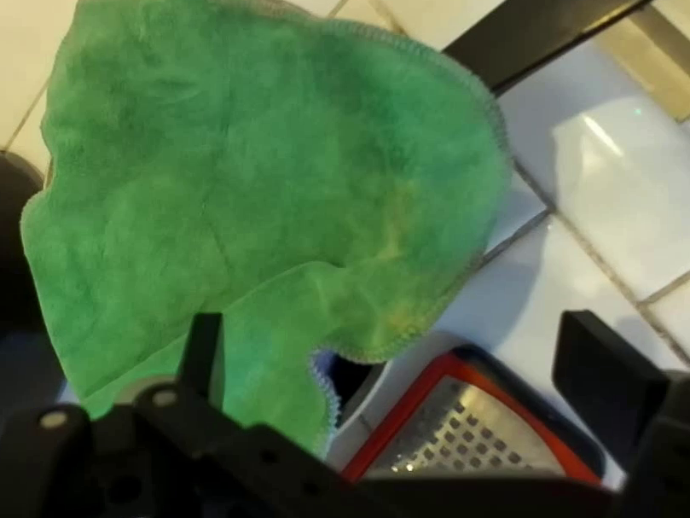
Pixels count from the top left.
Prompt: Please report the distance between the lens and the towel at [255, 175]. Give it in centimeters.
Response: 20.0

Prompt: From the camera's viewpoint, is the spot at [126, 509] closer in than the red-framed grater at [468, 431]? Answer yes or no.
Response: Yes

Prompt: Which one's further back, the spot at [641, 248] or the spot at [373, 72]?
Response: spot at [641, 248]

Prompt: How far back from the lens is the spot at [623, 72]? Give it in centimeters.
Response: 20.8

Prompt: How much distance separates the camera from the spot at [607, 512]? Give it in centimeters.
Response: 8.9

